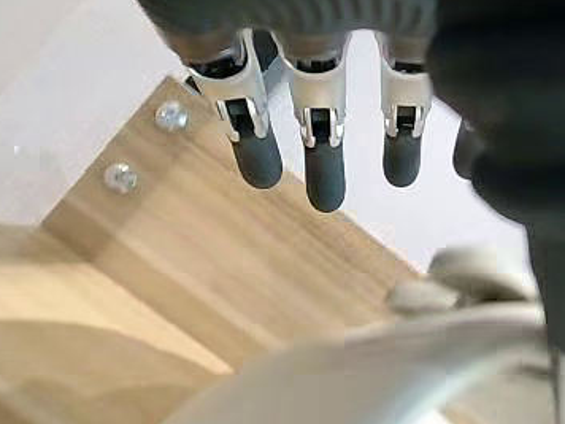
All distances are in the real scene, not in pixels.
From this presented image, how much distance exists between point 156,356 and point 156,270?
32 mm

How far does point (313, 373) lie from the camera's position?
3.24 inches

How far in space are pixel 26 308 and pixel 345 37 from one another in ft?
0.28

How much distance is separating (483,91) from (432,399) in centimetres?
4.8

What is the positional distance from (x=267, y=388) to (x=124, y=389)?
0.04 metres

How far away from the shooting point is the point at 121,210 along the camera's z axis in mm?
161

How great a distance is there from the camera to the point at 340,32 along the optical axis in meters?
0.09

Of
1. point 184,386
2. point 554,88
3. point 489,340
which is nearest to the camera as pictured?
point 554,88

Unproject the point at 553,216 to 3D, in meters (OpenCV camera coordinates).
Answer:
(0.028, 0.000, 0.046)

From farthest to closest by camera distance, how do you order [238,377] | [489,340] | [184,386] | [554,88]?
[184,386]
[238,377]
[489,340]
[554,88]

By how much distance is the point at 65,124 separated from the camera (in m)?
0.19

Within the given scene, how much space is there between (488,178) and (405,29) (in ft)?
0.13

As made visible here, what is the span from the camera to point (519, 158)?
4.9 cm

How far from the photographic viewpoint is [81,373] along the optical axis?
0.10 metres

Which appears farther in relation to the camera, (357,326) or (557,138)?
(357,326)

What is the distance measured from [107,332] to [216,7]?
0.08 metres

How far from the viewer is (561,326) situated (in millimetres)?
52

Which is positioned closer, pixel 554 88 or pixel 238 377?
pixel 554 88

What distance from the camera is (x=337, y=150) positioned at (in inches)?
5.43

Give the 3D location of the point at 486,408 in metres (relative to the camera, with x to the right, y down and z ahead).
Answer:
(0.037, 0.036, 0.080)

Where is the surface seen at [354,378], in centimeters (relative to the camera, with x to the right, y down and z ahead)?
(1.2, 2.8, 7.6)

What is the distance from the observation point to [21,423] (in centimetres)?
7.3
